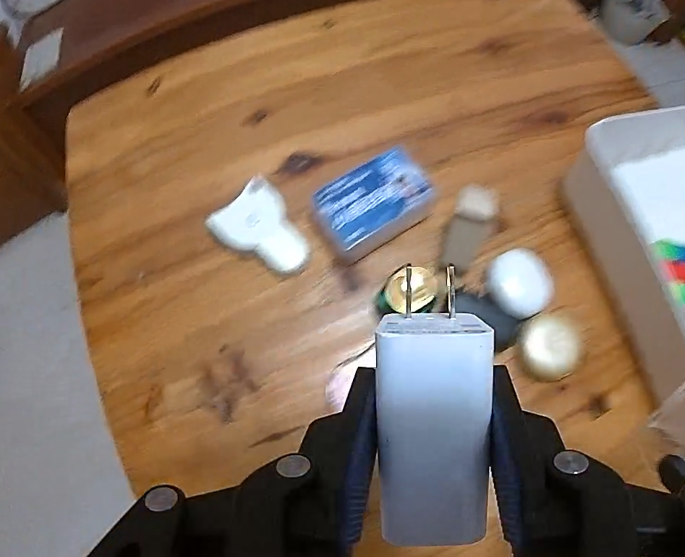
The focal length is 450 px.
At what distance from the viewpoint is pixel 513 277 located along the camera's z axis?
0.317 metres

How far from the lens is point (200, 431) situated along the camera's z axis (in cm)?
31.2

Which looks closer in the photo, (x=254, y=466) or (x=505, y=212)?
(x=254, y=466)

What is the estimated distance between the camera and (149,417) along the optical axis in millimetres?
316

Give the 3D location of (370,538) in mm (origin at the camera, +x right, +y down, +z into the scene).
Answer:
(12, 188, 283)

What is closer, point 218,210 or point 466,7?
point 218,210

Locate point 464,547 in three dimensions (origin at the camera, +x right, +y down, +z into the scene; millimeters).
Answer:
(80, 201, 277)

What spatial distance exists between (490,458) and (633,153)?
399mm

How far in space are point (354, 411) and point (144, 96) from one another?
444mm

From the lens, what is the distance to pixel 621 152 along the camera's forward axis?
34.7 cm

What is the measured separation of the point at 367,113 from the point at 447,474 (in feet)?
1.189

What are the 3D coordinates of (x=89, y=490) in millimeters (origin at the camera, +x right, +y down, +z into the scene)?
(-650, 508, 877)

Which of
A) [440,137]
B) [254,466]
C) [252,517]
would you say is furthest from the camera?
[440,137]

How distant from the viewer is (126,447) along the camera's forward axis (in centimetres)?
30.8

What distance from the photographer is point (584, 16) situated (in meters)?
0.449

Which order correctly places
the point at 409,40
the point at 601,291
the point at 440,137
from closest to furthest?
1. the point at 601,291
2. the point at 440,137
3. the point at 409,40

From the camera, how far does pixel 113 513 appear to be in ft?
2.820

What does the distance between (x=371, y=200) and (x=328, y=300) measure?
0.082m

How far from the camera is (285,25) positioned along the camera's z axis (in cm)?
43.8

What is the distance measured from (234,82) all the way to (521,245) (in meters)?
0.321

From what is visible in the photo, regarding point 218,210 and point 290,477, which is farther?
point 218,210

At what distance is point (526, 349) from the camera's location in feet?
1.009

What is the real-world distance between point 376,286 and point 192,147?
0.216m
